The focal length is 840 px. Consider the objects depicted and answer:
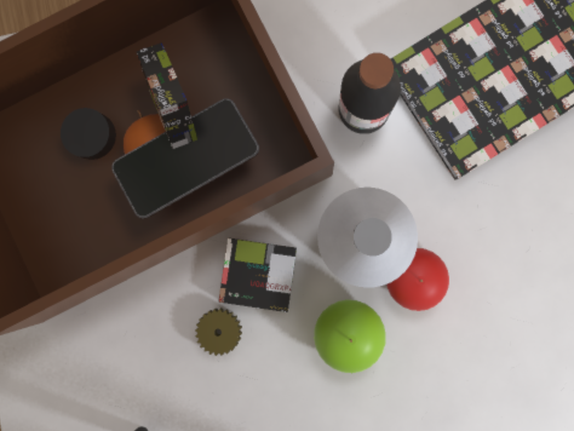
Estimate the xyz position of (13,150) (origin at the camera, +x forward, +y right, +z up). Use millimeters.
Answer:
(989, -325, 77)

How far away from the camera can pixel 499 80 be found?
940 millimetres

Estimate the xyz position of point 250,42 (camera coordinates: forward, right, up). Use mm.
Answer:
(981, -44, 204)

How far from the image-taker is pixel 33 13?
1774mm

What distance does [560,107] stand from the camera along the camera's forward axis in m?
0.936

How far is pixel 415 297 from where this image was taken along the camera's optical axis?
0.908 metres

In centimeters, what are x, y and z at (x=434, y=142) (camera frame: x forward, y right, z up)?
(96.2, 16.9, 8.4)

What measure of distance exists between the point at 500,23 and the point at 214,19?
331mm

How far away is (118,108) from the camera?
98.5cm

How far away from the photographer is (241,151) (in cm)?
89.7

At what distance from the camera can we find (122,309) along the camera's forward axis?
982 millimetres

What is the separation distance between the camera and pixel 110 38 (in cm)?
93.2

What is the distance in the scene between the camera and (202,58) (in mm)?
983
